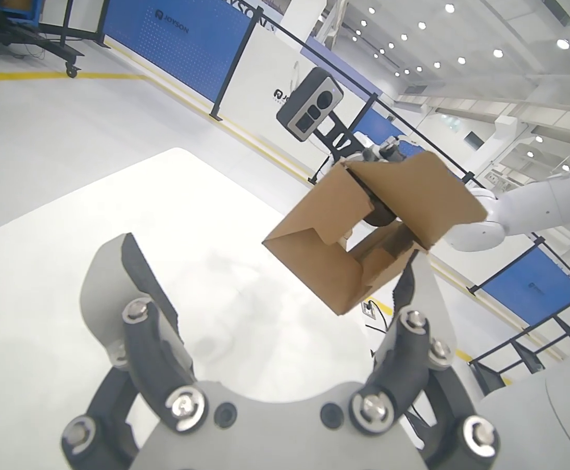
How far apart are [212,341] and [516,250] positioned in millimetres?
4282

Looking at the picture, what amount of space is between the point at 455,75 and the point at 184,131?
224.75 inches

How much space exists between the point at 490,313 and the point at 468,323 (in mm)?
950

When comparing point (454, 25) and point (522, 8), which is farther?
point (454, 25)

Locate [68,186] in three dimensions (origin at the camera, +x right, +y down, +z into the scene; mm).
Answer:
(-1013, -231, 1117)

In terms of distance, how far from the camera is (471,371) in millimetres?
1931

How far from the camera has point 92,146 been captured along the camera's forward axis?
1408 millimetres

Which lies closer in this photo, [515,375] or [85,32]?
[515,375]

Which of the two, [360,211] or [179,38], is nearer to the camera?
[360,211]

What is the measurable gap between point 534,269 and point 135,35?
5719mm

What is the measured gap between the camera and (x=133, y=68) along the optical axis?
2722 millimetres

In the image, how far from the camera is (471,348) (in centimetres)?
221.2

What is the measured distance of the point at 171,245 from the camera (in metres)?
0.40

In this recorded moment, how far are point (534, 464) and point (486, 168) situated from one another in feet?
18.43

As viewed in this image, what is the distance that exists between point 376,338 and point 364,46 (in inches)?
244.69

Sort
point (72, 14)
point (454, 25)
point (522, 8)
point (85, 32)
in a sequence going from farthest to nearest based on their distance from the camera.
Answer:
point (454, 25) → point (522, 8) → point (85, 32) → point (72, 14)

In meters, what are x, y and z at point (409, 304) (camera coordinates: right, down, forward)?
(0.045, 0.025, 0.089)

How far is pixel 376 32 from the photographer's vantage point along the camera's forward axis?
5.17 meters

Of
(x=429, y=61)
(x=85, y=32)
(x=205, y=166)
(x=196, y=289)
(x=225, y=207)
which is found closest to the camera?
(x=196, y=289)

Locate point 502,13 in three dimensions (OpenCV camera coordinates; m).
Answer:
(3.192, -3.249, 3.320)

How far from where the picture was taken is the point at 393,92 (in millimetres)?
5663

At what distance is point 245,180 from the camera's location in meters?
2.23

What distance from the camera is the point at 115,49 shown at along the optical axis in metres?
2.83
